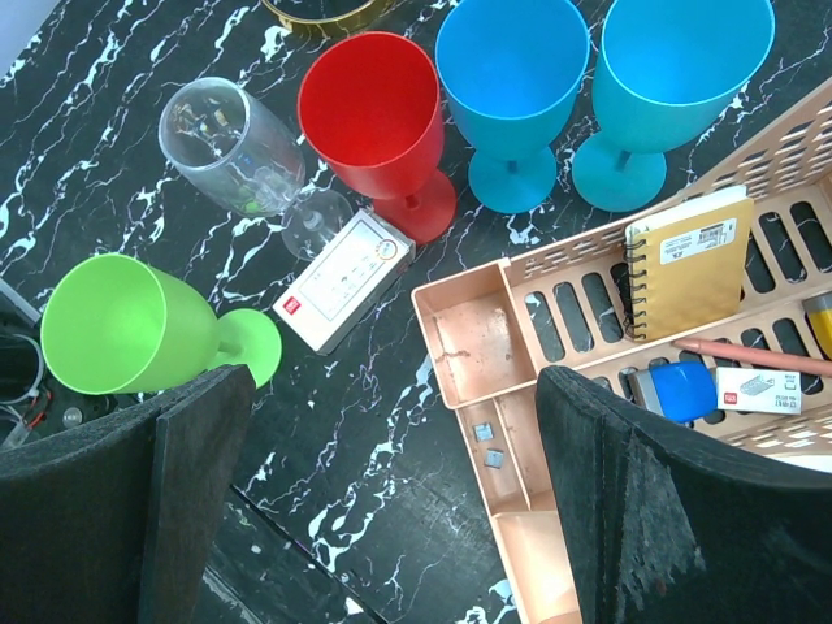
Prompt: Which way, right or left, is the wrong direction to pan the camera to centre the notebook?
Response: Left.

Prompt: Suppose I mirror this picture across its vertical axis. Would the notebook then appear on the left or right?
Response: Left.

